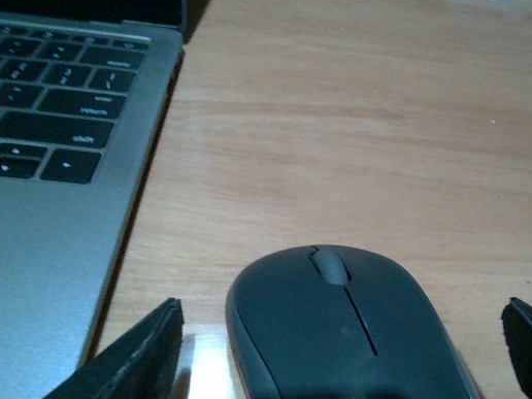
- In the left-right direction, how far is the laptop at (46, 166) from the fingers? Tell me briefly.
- Close to 101 mm left.
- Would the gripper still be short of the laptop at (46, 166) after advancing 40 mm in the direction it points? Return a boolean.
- True
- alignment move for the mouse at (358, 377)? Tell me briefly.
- 4 mm right and 5 mm down, then it's aligned.
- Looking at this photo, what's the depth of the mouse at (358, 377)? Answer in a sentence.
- The camera is 90 mm from the mouse at (358, 377).
